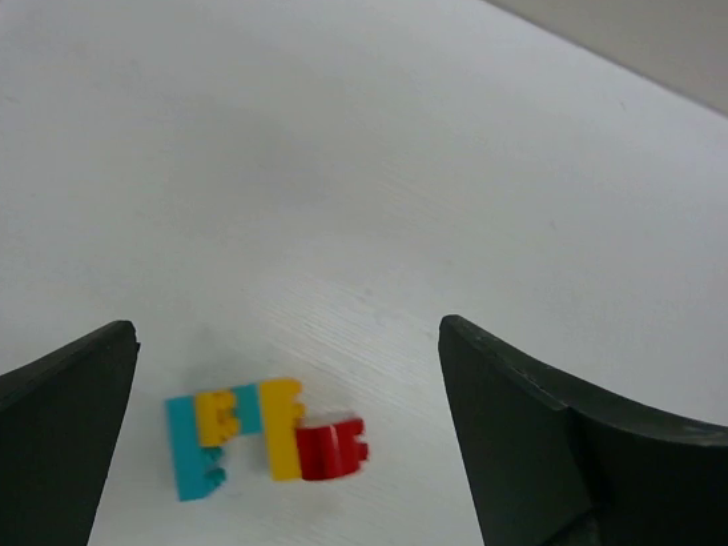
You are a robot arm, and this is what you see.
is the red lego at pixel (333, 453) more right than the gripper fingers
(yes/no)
yes
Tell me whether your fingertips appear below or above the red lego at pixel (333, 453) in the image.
above
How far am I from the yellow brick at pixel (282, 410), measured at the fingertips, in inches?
8.1 inches
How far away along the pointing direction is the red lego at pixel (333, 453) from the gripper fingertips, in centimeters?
3.5 centimeters
